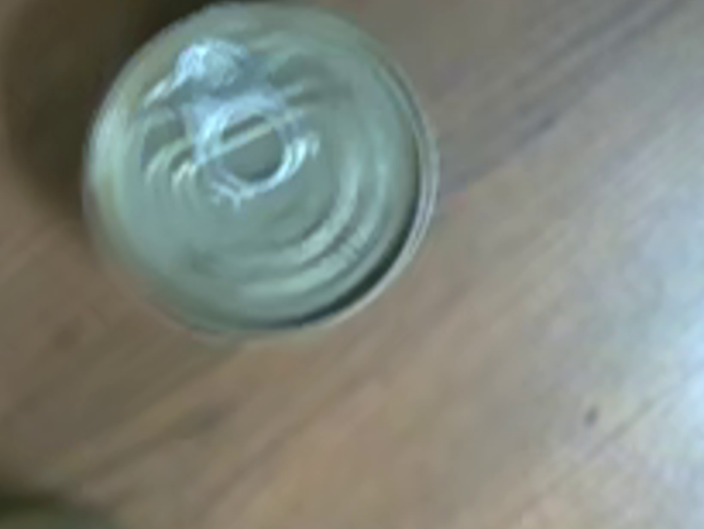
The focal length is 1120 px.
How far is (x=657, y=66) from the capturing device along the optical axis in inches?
11.19

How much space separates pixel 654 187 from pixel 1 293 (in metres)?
0.170

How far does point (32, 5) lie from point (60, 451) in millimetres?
116

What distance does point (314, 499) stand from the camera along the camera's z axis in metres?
0.304

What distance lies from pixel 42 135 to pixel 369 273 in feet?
0.293

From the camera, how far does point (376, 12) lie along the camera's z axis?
27.4 cm

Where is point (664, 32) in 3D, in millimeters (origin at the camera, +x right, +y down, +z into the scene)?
(79, -59, 282)

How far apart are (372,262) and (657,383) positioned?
0.094 meters

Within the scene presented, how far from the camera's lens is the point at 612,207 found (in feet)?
0.958

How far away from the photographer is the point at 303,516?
1.001ft

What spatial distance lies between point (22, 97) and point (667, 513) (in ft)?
0.671

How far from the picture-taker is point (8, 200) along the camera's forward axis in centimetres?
27.7

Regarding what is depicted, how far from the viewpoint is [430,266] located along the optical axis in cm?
29.1

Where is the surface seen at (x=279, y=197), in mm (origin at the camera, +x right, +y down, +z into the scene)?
(-17, -16, 253)

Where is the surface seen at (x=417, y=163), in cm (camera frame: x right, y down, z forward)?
(1.5, -2.3, 25.4)

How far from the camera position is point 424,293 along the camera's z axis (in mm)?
293

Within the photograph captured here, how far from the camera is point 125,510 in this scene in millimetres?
300
